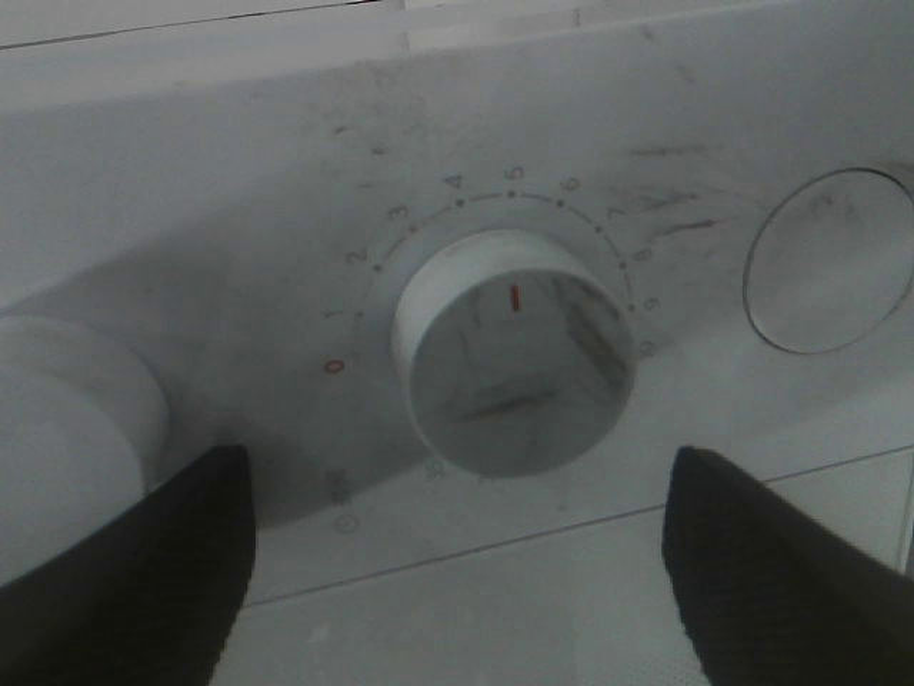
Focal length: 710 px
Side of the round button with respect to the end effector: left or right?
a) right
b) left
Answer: a)
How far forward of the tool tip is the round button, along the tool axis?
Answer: 2.3 cm
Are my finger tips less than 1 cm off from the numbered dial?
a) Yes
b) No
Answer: b)
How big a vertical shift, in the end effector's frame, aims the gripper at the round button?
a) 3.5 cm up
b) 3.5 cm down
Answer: a)
